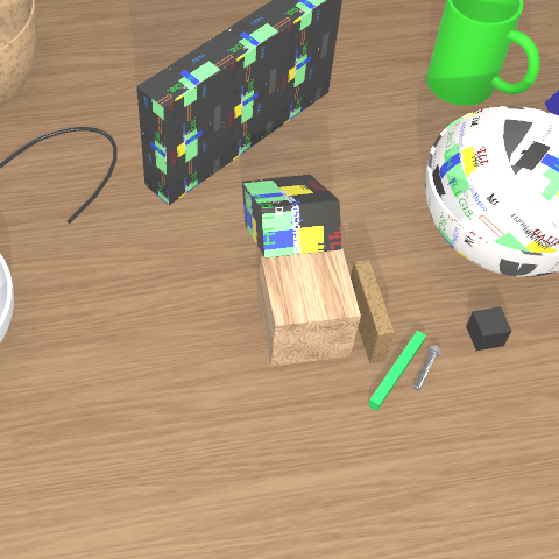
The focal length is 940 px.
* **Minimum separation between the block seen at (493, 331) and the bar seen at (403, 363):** 3.8 centimeters
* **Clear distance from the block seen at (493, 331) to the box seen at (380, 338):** 7.3 centimeters
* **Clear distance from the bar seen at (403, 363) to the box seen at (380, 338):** 0.8 centimeters
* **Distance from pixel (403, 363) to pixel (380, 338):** 3.6 centimeters
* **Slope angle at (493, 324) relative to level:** 0 degrees
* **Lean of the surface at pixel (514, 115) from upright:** 3 degrees
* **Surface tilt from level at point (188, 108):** 90 degrees
